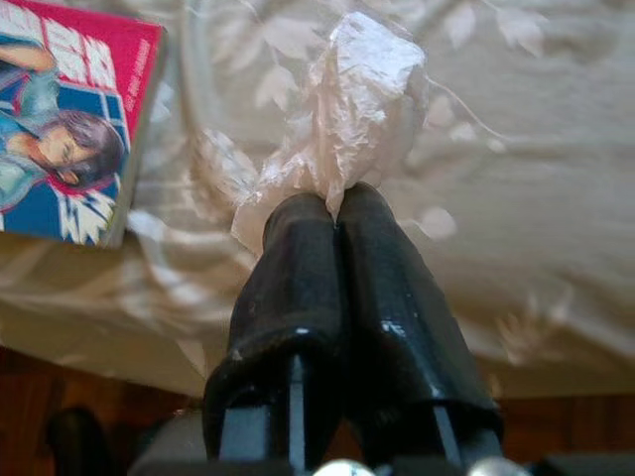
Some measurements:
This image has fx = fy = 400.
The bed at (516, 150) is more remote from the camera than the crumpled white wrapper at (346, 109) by 7.7 inches.
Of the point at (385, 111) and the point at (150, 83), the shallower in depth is the point at (385, 111).
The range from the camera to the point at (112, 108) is 9.8 inches.
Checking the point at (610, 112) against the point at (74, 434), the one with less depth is the point at (610, 112).
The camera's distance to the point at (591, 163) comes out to 11.0 inches.
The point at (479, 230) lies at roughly 10.8 inches from the camera.
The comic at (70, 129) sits 9.6 inches from the camera.
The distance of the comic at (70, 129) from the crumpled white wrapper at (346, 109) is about 9.0 inches.
